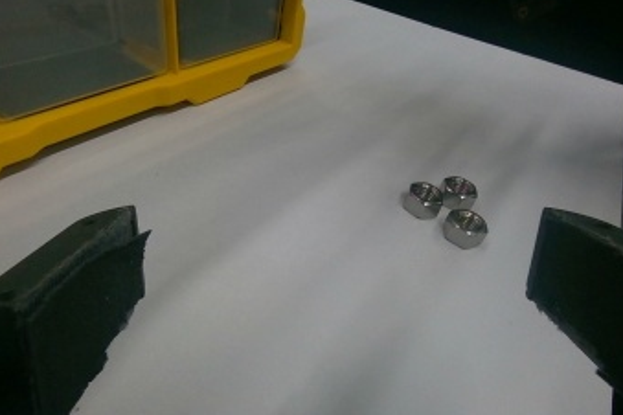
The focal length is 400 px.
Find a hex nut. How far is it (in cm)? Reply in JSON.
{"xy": [460, 191], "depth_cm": 24.6}
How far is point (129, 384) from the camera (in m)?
0.149
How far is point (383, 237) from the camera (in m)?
0.227
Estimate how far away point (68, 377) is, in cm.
6.8
